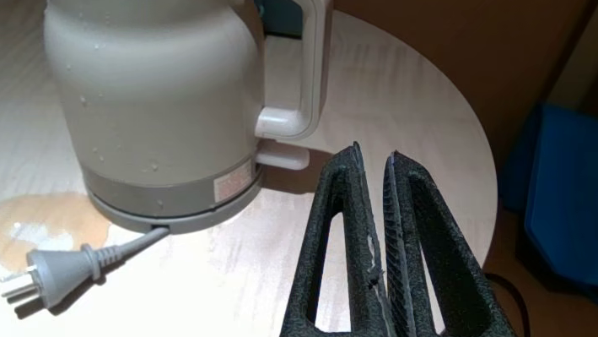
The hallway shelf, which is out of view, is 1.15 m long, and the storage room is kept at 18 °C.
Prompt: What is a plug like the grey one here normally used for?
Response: Connecting to a power outlet.

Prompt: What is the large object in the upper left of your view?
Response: It is a beige electric kettle.

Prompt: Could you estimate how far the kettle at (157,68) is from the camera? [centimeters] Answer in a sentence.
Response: The distance between the lens and the kettle at (157,68) is 31.7 cm.

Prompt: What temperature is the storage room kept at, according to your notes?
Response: 18 °C.

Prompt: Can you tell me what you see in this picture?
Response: A beige electric kettle stands on a pale round table with its grey plug lying beside it and a black gripper in the foreground.

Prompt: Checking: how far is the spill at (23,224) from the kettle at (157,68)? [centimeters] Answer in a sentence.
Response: The 3D distance between the spill at (23,224) and the kettle at (157,68) comes to 18.2 cm.

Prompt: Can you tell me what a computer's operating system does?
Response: It manages the computer's hardware and lets other programs run on it.

